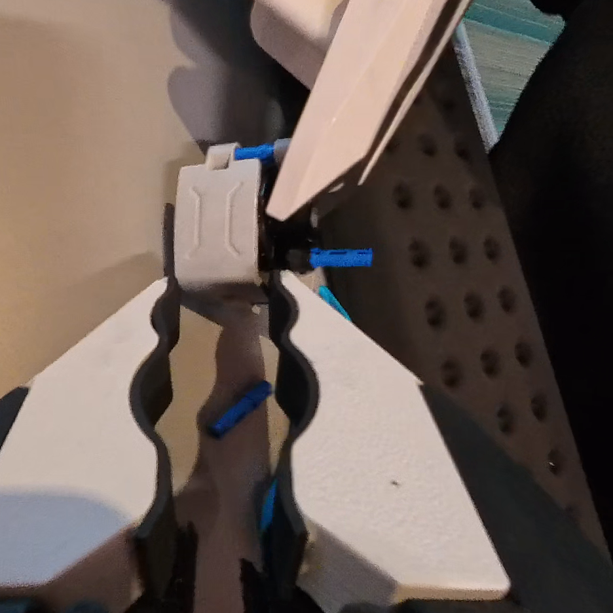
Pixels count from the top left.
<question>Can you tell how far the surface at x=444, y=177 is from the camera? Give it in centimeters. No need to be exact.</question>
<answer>22 cm</answer>
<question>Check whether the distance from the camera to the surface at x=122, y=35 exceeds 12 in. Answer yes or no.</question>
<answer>no</answer>
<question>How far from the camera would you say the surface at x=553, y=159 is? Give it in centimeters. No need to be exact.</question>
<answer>28 cm</answer>
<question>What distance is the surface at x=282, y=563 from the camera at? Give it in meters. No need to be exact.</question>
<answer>0.07 m</answer>
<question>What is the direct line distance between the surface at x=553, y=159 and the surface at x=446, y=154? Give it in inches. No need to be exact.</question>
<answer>3 in</answer>
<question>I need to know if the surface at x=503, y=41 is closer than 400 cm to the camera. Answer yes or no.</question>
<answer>yes</answer>
